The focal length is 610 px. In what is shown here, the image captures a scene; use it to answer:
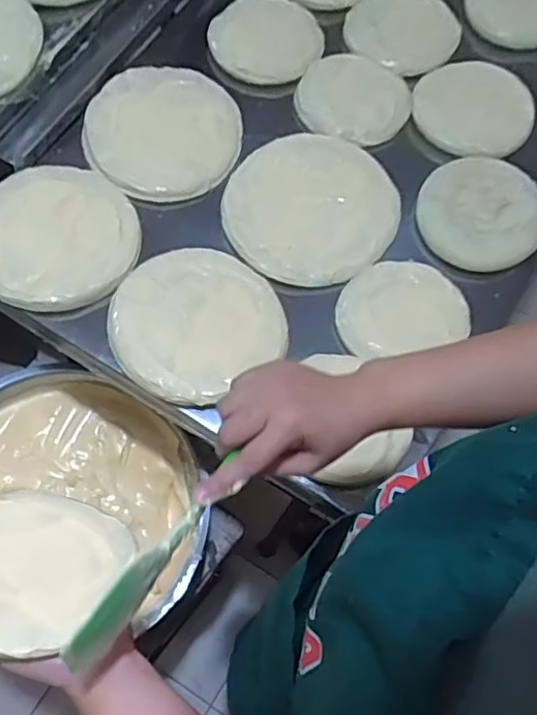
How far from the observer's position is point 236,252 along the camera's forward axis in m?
0.776

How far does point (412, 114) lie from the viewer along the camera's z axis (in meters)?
0.903

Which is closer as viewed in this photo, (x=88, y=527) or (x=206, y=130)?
(x=88, y=527)

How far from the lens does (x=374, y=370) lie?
44.6cm

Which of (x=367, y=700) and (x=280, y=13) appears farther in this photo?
(x=280, y=13)

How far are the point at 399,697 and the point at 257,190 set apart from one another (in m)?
0.655

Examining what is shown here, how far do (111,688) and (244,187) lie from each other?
2.032 feet

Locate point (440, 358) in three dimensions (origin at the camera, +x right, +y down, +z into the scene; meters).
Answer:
(0.115, 0.005, 0.451)

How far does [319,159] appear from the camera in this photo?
2.762 ft

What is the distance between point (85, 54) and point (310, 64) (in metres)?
0.296

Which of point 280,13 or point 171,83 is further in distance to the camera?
point 280,13

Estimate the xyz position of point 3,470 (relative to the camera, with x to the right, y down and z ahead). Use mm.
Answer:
(-364, 154, 783)

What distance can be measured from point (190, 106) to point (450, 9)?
394 mm

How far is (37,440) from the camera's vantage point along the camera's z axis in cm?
81.5

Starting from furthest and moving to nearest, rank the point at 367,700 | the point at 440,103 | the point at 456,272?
the point at 440,103
the point at 456,272
the point at 367,700

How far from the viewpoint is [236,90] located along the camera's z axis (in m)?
0.893

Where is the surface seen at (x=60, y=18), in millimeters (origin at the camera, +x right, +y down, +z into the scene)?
(-268, -416, 830)

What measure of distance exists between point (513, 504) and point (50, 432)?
68.0cm

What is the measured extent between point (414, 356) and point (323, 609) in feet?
0.640

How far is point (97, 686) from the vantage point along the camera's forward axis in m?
0.352

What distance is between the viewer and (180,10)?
40.88 inches

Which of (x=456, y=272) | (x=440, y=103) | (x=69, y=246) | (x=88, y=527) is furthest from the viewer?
(x=440, y=103)

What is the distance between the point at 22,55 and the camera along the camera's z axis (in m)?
0.779
